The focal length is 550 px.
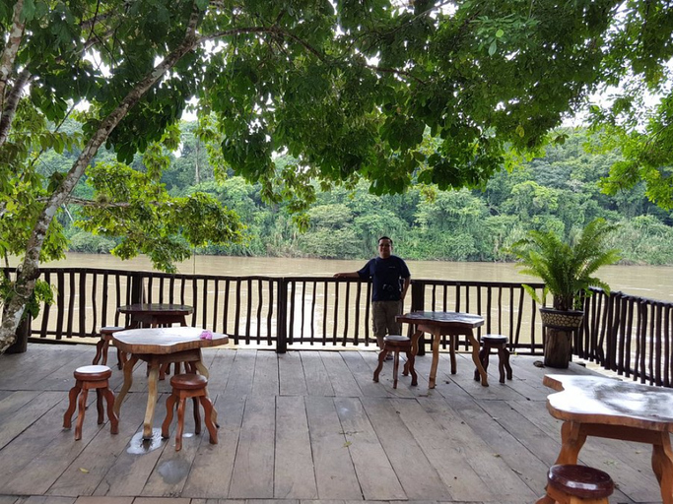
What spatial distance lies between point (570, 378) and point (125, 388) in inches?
124

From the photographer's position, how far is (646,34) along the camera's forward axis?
16.7ft

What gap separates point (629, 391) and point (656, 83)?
744 centimetres

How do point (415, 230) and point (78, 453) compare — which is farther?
point (415, 230)

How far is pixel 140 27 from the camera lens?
15.3ft

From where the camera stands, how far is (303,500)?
9.87ft

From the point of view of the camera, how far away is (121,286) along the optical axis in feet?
73.9

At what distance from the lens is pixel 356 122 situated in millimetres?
6418

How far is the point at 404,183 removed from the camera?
20.3 feet

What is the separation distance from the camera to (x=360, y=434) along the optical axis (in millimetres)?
4127

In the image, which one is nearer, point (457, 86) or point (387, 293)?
point (457, 86)

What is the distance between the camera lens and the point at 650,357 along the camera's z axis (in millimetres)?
6311

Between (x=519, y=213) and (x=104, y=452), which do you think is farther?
(x=519, y=213)

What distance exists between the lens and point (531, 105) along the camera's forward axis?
482 cm

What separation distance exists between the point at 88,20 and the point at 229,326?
11.9m

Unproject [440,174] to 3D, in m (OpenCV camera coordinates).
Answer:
(1.10, -0.81, 5.79)

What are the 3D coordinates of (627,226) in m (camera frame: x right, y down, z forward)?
(20.31, -1.76, 38.86)

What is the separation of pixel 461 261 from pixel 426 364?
35455 mm

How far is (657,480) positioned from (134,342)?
11.4 feet

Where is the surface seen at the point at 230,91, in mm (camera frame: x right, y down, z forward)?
(-1201, -1817, 6150)

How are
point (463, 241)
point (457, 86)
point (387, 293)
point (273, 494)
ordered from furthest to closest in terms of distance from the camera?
point (463, 241) > point (387, 293) > point (457, 86) > point (273, 494)

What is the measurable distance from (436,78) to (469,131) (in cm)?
66

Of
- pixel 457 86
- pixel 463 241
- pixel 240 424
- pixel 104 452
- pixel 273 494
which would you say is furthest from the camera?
pixel 463 241
